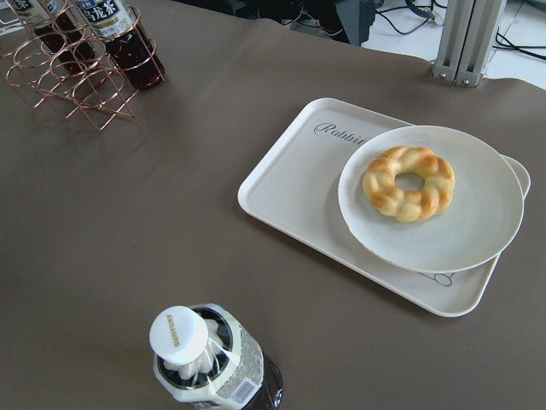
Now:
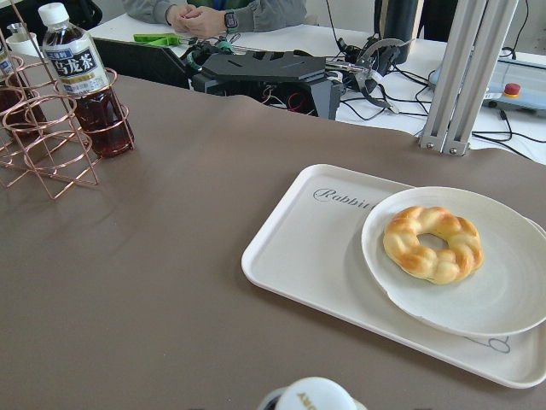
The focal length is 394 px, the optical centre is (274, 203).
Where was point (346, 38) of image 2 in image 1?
out of view
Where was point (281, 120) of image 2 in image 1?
[301, 46]
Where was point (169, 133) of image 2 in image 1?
[196, 64]
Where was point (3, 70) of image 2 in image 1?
[50, 13]
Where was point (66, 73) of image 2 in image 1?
[94, 20]
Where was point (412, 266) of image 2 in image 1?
[379, 205]
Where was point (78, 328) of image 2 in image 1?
[114, 239]
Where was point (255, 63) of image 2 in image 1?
out of view
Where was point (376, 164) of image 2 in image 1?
[383, 96]
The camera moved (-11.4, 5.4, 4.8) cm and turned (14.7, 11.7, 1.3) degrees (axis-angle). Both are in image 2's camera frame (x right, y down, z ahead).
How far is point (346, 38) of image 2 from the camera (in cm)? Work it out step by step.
In image 1: out of view, so can't triangulate
Depth by eye ≈ 120.4 cm
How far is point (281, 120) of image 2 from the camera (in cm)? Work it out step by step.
In image 1: (301, 46)
Lens distortion: small
With the camera's turn undone = (301, 46) rotated by (-14.7, -11.7, -1.3) degrees = (218, 154)
Parallax in x = 218 - 281 = -63 px
Pixels from centre = 218 - 274 = -56 px
Depth = (focal length · move right - pixels from centre · move ahead) / parallax = (394 · (-11.4) - (-56) · 4.8) / (-63) = (-4491.6 - (-268.8)) / (-63) = -4222.8 / (-63) = 67.0 cm
